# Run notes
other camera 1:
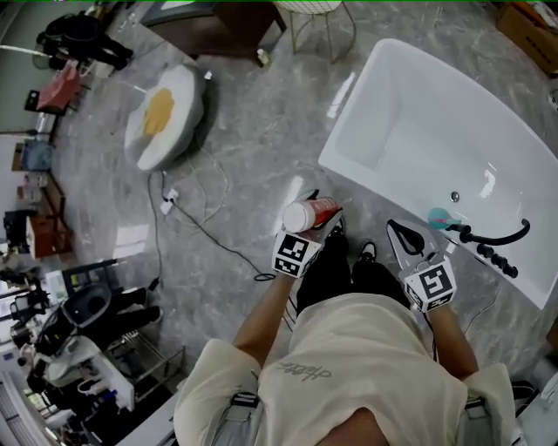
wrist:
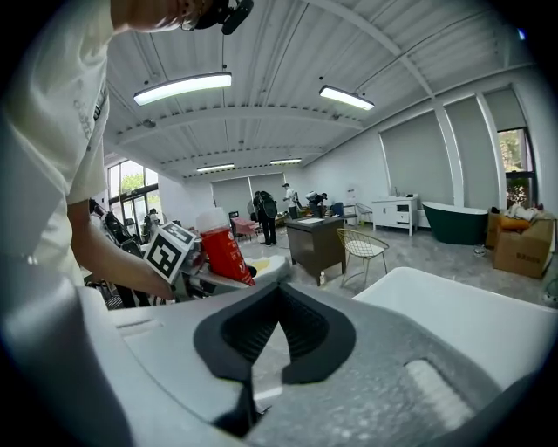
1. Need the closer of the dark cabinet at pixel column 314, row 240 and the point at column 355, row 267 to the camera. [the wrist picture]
the dark cabinet at pixel column 314, row 240
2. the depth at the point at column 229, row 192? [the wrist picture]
~15.9 ft
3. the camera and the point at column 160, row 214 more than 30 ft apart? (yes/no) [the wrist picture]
no
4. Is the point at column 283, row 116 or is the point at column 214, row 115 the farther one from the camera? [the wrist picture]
the point at column 283, row 116
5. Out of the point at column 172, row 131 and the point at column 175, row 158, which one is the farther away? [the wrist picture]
the point at column 175, row 158
